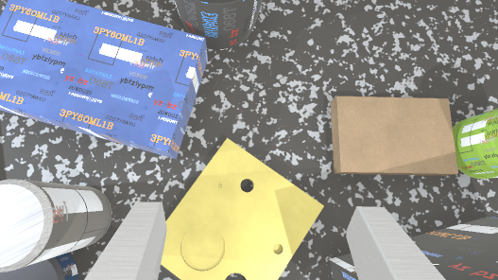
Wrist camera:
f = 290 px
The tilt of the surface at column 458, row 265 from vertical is 0°.
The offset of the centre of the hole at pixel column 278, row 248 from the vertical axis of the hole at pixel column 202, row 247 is 8.2 cm.
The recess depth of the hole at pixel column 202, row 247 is 0.3 cm.
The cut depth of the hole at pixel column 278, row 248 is 0.7 cm.
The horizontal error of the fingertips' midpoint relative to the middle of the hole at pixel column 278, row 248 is 6.5 cm.
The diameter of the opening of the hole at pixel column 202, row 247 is 4.8 cm.
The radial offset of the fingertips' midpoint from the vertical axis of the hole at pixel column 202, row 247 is 5.6 cm.
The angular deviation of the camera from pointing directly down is 13°.
